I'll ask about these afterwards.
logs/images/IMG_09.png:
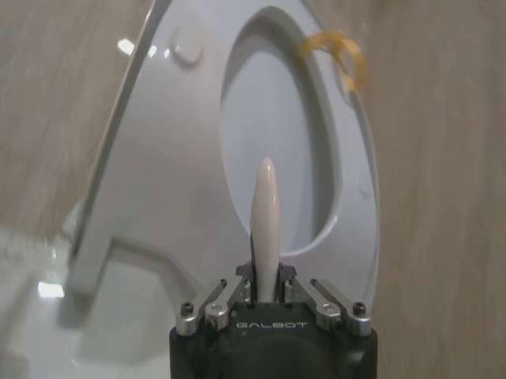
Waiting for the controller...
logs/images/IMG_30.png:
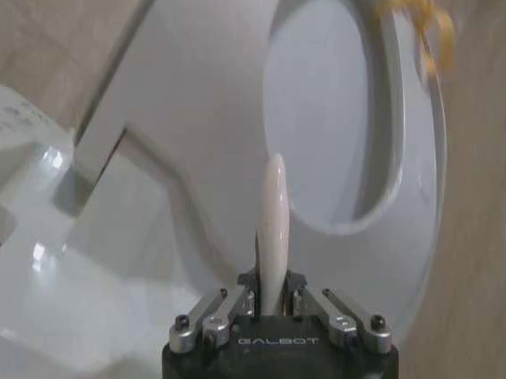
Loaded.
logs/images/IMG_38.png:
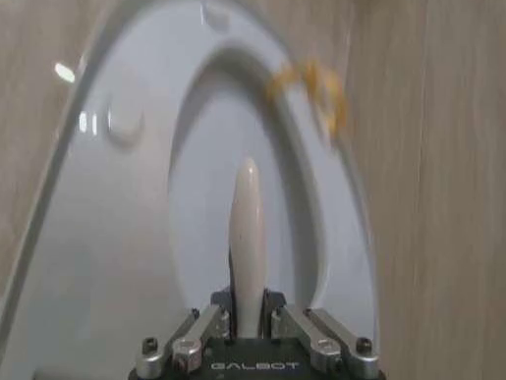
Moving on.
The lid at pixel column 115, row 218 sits 9.8 inches from the camera.
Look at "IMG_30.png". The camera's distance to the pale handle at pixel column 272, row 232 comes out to 7.4 inches.
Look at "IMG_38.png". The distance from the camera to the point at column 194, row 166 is 15.0 inches.
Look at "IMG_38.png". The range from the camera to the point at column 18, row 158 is 20.0 inches.
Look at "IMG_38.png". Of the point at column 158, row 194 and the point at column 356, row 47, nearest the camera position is the point at column 158, row 194.
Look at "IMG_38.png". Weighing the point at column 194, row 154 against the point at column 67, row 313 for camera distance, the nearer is the point at column 67, row 313.
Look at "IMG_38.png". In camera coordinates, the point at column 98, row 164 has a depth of 9.7 inches.
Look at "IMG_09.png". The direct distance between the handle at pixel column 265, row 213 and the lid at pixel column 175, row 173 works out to 4.4 inches.
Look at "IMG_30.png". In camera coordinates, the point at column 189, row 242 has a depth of 10.8 inches.
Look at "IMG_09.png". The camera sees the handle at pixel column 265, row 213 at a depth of 7.5 inches.
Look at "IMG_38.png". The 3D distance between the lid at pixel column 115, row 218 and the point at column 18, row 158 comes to 15.3 inches.
